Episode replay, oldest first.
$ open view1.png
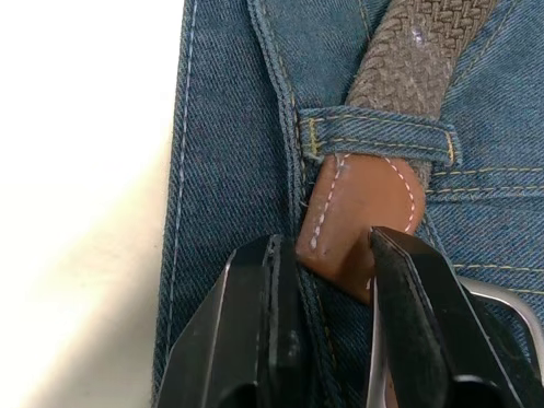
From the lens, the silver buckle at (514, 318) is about 10.2 cm away.
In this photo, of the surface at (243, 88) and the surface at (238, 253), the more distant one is the surface at (243, 88).
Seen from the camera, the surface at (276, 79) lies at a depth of 11.7 cm.
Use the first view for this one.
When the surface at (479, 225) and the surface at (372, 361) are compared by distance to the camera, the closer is the surface at (372, 361).
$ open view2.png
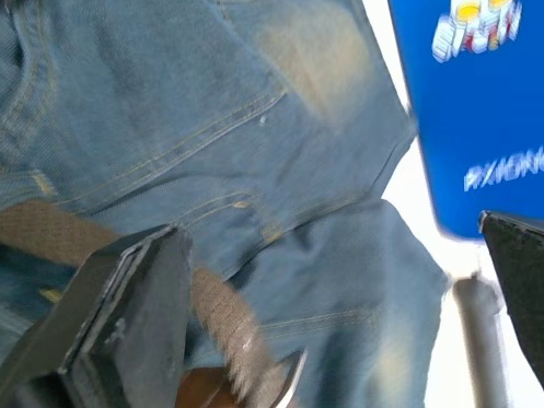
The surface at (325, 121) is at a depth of 38.1 cm.
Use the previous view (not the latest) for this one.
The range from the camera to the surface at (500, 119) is 12.9 cm.
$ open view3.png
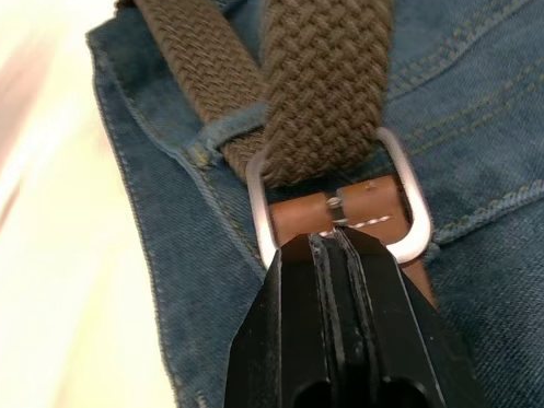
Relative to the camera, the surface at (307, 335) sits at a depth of 6.0 cm.
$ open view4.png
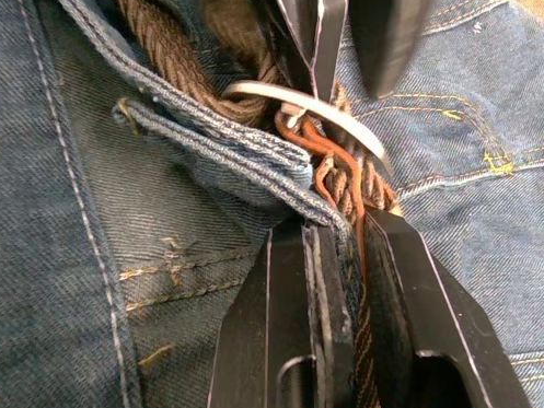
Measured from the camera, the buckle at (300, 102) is 9.2 cm away.
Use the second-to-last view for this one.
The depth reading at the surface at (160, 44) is 18.6 cm.
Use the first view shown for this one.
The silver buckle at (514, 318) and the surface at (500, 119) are 6.2 cm apart.
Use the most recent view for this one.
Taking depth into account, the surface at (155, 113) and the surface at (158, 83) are 0.6 cm apart.
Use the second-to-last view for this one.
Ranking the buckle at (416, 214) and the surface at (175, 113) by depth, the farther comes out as the surface at (175, 113).
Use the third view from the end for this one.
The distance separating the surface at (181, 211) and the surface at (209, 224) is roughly 2.1 cm.
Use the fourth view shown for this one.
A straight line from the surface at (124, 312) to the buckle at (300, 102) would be 5.8 cm long.
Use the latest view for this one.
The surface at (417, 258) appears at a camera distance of 7.2 cm.
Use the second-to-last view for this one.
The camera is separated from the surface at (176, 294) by 13.5 cm.
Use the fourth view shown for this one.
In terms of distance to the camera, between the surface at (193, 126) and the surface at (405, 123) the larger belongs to the surface at (405, 123).
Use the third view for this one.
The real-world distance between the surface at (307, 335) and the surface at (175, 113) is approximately 15.9 cm.
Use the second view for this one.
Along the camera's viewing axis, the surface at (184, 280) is 9.7 cm out.
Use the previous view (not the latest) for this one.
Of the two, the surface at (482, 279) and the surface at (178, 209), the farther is the surface at (178, 209).
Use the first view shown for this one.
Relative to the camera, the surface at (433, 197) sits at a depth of 11.8 cm.
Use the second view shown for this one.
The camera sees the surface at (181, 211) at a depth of 25.1 cm.
